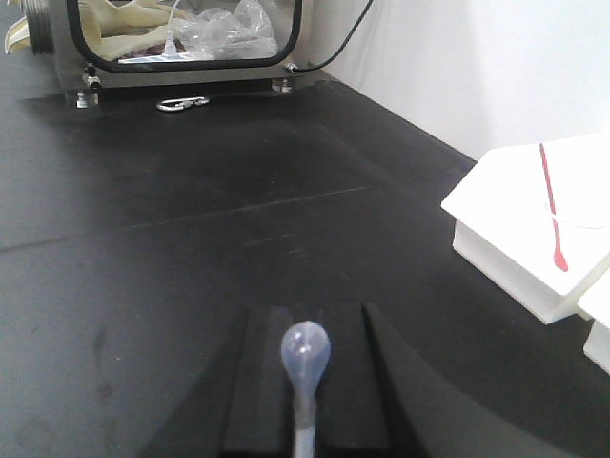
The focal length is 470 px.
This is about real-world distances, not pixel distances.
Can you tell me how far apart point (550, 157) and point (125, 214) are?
47.4cm

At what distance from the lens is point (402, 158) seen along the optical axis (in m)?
0.72

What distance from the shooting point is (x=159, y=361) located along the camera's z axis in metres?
0.36

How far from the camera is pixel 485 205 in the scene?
505 millimetres

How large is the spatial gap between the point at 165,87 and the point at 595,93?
67.6cm

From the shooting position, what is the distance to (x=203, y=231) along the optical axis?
51.4cm

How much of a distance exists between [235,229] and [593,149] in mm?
427

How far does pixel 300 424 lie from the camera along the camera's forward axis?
3.35 inches

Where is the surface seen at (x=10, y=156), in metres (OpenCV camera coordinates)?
(-0.384, -0.076, 0.618)

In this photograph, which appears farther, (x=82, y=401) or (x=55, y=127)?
(x=55, y=127)

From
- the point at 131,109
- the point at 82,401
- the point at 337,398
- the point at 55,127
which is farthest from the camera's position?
the point at 131,109

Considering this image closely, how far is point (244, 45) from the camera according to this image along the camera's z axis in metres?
0.91

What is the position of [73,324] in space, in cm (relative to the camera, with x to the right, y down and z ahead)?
(-18.8, 8.9, 38.8)

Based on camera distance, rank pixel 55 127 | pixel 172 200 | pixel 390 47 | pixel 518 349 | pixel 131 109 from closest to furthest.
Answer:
pixel 518 349, pixel 172 200, pixel 55 127, pixel 131 109, pixel 390 47

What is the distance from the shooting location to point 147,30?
1.05m

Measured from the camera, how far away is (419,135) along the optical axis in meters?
0.81

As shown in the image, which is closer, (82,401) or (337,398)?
(337,398)

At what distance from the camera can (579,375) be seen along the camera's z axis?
394 millimetres

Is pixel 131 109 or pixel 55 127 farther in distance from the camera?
pixel 131 109

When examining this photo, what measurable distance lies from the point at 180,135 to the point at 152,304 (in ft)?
1.23

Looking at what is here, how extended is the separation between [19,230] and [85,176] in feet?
0.41

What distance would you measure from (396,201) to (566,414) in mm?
310

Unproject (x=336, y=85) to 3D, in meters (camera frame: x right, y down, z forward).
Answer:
(0.068, -0.279, 1.016)
